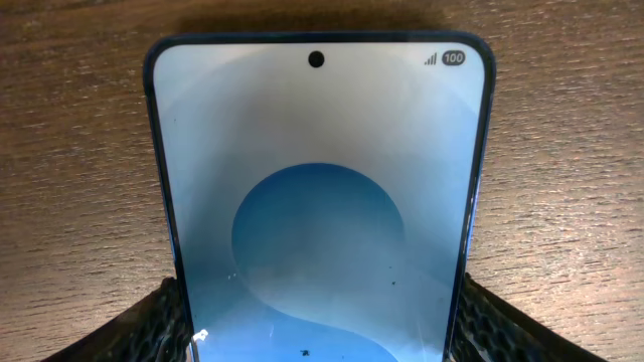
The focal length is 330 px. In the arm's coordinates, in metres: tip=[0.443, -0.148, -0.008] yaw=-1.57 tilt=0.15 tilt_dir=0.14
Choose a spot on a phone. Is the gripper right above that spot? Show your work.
Phone: pixel (320, 127)
Going straight down, the gripper lands at: (319, 296)
Error right in the picture ≈ 0.000 m
Error up in the picture ≈ 0.050 m
Picture right, in the arm's axes = (cos(yaw), sin(yaw)) = (cos(-1.57), sin(-1.57)) = (0.001, -1.000)
Picture up, in the arm's axes = (-sin(yaw), cos(yaw)) = (1.000, 0.001)
Move = error right × picture right + error up × picture up = 0.000 × (0.001, -1.000) + 0.050 × (1.000, 0.001) = (0.050, 0.000) m
Target = tip + move = (0.443, -0.148) + (0.050, 0.000) = (0.493, -0.148) m
Length of the move = √(0.050² + 0.000²) = 0.050 m
Lined up (within 0.02 m)? 0.050 ≥ 0.02, so no
